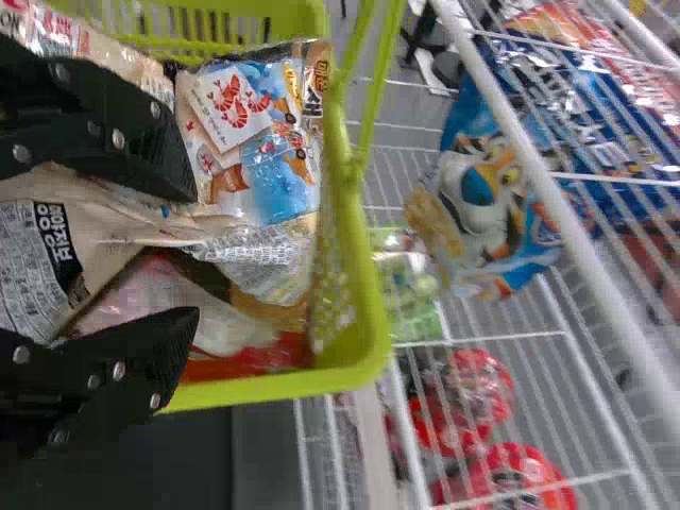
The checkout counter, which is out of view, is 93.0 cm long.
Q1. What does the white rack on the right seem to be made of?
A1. It seems to be made of white-coated metal wire.

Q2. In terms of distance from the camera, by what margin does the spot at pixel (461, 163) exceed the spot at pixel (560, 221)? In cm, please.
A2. 26.8 centimetres.

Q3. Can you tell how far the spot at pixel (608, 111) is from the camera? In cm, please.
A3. 40.1 centimetres.

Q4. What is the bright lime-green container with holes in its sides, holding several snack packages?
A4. Basket

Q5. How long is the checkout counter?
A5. 93.0 cm long

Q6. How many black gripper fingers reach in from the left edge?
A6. Two

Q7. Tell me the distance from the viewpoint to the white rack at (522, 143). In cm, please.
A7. 25.6 centimetres.

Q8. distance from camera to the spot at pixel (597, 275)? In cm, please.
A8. 20.8 centimetres.

